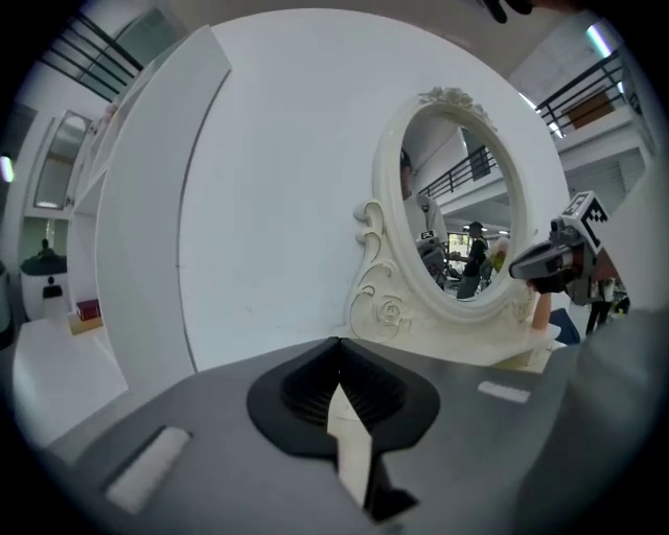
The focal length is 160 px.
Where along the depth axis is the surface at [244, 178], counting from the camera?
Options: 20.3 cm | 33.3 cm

33.3 cm

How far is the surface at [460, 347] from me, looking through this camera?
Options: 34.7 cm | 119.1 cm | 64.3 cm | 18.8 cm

34.7 cm

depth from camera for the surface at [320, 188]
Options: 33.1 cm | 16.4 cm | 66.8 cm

33.1 cm

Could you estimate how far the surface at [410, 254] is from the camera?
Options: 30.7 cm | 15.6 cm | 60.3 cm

30.7 cm

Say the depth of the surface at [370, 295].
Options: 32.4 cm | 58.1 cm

32.4 cm

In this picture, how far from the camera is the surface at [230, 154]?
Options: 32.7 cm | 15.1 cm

32.7 cm

